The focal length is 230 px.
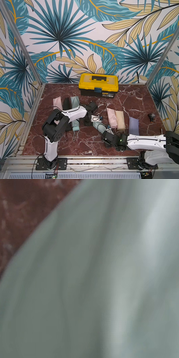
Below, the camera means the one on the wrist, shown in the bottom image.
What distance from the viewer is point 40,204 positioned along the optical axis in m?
0.09

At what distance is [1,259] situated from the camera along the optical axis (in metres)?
0.10

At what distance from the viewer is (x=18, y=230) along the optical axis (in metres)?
0.09

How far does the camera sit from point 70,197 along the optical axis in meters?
0.08

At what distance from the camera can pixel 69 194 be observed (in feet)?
0.27

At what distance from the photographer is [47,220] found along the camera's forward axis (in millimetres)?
86
